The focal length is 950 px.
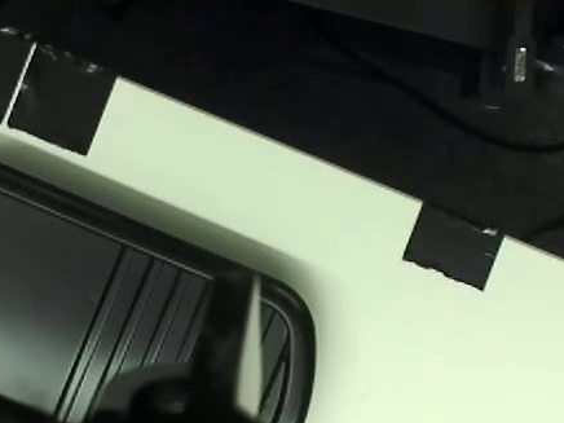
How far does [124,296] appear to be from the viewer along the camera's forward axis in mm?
551

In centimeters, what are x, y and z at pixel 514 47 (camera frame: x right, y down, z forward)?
(12.8, -9.1, 51.7)

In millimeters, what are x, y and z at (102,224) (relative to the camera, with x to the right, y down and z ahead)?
(-98, 7, 529)

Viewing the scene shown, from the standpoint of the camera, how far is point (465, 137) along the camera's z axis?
4.411 feet

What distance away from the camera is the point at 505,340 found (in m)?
0.536

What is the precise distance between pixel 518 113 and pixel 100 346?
3.028 feet

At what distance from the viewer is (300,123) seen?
4.466 ft

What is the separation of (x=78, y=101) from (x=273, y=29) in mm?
835

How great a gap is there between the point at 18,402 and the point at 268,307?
16.2 cm

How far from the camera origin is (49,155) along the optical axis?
0.549m

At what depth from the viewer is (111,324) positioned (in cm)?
55.3

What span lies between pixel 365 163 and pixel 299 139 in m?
0.101

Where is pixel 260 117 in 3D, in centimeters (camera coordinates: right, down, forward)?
(-3.0, -13.7, 136.4)

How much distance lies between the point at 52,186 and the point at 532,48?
277 mm

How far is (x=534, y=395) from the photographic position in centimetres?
53.6

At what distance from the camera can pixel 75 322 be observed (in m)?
0.555

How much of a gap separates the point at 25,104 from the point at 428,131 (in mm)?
877

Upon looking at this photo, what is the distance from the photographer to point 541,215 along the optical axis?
1346 mm
